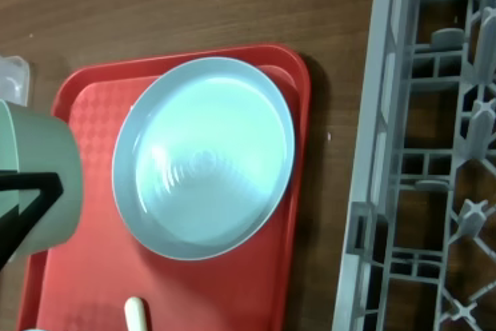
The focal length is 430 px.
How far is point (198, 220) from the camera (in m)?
0.39
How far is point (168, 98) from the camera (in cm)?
41.9
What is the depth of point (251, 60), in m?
0.39
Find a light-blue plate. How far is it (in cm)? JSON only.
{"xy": [206, 143], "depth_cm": 40.0}
